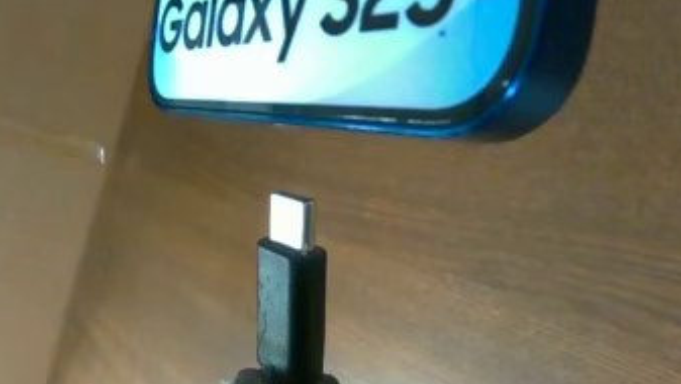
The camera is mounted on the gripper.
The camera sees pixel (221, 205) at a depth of 634 mm.
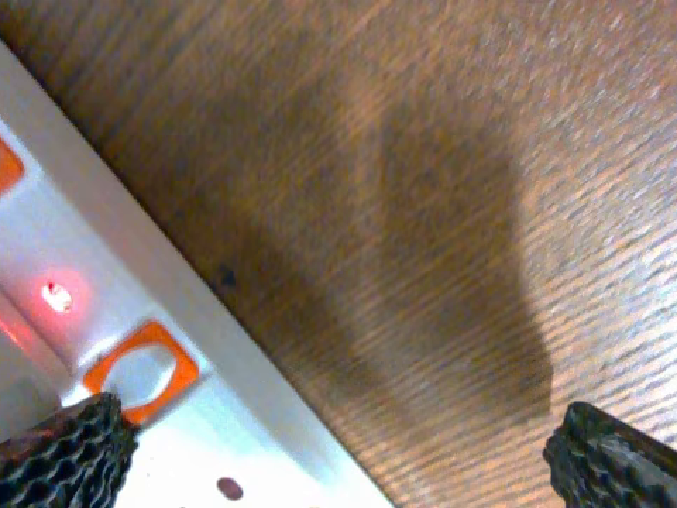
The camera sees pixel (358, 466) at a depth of 118 mm.
